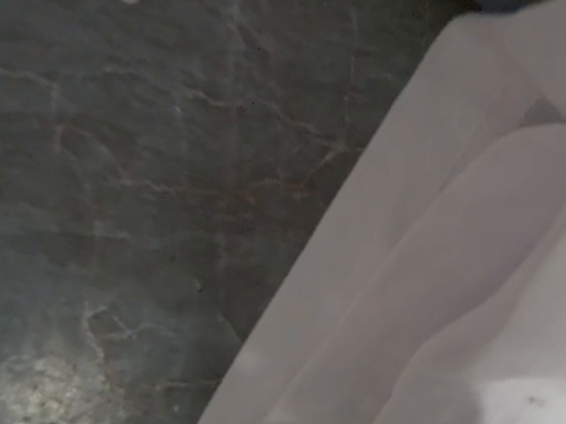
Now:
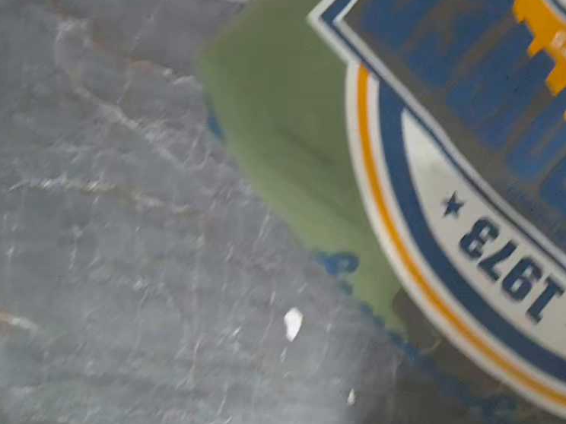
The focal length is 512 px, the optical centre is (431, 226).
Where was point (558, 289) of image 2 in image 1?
out of view
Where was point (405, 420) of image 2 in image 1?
[275, 51]
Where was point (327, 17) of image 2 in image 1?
out of view
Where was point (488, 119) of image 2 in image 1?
out of view
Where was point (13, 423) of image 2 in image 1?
out of view
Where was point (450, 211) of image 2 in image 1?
out of view
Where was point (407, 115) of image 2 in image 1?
out of view
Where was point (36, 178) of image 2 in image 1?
out of view
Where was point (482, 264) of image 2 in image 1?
out of view
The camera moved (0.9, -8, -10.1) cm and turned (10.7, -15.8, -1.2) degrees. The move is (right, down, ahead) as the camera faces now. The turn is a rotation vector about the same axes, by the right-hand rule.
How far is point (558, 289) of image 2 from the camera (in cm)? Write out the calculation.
Same point in image 1: out of view, so can't triangulate
Depth ≈ 15.0 cm
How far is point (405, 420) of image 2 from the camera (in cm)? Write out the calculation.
Same point in image 1: (275, 51)
Lens distortion: small, but non-square pixels can throw off triangulation
Depth ≈ 19.4 cm
